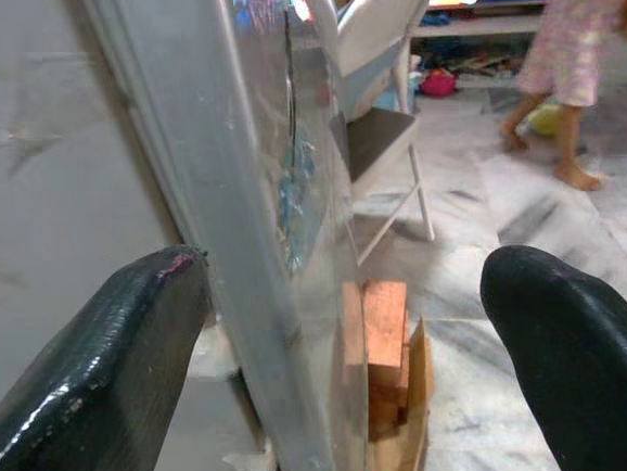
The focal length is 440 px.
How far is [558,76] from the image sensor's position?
4.384 ft

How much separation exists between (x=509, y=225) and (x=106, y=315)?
4.480 ft

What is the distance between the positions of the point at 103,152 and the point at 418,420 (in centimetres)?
82.7

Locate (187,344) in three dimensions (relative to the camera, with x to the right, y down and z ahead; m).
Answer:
(-0.026, 0.022, 0.091)

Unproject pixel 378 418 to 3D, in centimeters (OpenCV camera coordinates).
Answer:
(12.4, 35.1, 83.7)

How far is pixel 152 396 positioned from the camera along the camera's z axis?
0.237 feet

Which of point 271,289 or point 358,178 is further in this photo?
point 358,178

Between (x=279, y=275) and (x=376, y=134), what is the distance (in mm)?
833

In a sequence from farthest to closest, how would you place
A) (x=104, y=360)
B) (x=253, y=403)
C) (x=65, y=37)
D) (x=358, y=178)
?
(x=358, y=178) → (x=253, y=403) → (x=65, y=37) → (x=104, y=360)

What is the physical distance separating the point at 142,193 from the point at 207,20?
0.211 ft

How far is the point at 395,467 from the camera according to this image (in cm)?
78.4

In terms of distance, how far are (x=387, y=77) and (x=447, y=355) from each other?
0.649 m

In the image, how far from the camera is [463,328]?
1011 mm

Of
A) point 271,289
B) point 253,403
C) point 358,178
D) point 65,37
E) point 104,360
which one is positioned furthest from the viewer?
point 358,178

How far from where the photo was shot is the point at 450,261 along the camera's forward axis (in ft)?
3.895

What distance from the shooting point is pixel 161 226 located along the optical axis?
0.172m

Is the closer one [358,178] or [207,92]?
[207,92]

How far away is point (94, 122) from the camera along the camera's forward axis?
5.71 inches

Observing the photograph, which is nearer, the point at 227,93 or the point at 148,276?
the point at 148,276

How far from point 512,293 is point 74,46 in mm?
136

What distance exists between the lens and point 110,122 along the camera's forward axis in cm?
14.5

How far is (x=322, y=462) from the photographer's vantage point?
0.295 meters

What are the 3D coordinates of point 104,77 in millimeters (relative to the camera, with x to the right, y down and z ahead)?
(-64, -48, 137)
